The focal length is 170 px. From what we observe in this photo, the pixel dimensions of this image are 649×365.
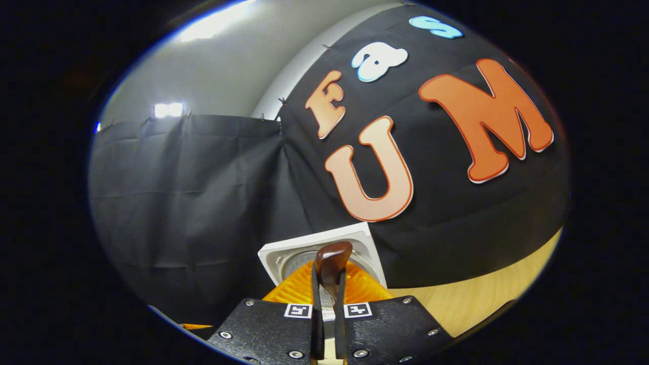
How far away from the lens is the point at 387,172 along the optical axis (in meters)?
0.41

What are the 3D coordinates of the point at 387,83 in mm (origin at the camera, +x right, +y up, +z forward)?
(183, 347, 370)

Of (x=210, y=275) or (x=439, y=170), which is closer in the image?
(x=439, y=170)

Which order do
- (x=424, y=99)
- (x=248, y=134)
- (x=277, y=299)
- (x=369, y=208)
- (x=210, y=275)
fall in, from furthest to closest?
(x=248, y=134), (x=210, y=275), (x=369, y=208), (x=424, y=99), (x=277, y=299)

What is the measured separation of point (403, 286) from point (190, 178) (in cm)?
112.2

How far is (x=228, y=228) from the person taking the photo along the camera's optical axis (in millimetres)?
710

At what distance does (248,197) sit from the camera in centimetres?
79.7

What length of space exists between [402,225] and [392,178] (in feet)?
0.48

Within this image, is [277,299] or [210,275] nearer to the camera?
[277,299]

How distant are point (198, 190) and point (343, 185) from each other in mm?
763

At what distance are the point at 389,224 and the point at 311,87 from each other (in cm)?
78.9

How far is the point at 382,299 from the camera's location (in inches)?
2.81

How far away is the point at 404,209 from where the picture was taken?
38.0cm

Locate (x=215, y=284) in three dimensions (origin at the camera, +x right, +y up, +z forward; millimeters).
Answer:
(-583, -584, 555)

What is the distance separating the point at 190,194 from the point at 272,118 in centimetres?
90.8

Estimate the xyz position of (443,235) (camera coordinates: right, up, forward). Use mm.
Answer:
(285, -136, 303)

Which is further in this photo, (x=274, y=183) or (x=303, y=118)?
(x=274, y=183)

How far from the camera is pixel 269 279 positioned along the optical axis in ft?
2.30

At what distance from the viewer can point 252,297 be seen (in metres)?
0.62

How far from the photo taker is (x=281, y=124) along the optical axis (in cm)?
100.4

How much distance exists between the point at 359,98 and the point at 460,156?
1.241ft

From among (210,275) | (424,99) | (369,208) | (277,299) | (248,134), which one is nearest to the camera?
(277,299)

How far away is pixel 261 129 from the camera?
39.98 inches
